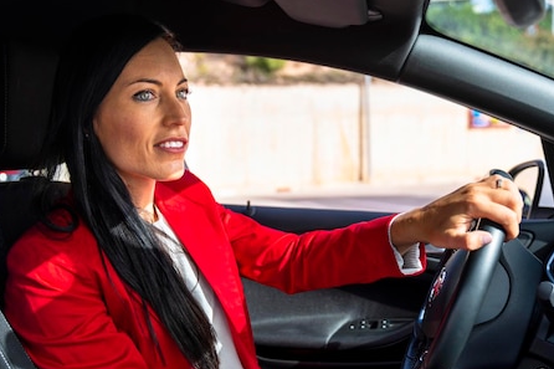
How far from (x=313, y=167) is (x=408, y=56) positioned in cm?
1327

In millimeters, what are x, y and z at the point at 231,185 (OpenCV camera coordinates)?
(-797, 23, 14317)

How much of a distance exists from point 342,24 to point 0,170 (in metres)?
0.79

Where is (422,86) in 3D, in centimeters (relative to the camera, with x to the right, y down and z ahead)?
(33, -22, 183)

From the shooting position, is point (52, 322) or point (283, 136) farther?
point (283, 136)

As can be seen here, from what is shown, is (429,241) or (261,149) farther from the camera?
(261,149)

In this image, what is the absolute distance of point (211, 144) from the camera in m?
14.9

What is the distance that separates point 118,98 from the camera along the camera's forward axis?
1.58m

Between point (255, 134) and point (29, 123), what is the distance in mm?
13580

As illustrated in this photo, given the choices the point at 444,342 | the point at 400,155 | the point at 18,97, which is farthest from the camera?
the point at 400,155

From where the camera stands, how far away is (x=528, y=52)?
1.73 metres

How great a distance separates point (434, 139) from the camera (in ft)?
48.5

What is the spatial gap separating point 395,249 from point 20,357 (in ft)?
2.50

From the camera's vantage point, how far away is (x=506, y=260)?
1.71m

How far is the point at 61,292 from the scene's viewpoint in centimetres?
142

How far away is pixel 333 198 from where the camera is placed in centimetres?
1018

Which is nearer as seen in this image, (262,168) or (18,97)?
(18,97)

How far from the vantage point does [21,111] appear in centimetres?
169

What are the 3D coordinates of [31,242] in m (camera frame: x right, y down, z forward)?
(-0.45, 0.11, 1.50)

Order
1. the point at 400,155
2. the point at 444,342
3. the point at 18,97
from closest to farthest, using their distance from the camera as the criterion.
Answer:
1. the point at 444,342
2. the point at 18,97
3. the point at 400,155

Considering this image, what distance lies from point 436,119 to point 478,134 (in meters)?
1.51

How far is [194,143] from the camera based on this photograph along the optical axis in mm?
14600

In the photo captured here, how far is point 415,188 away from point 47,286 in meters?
11.3
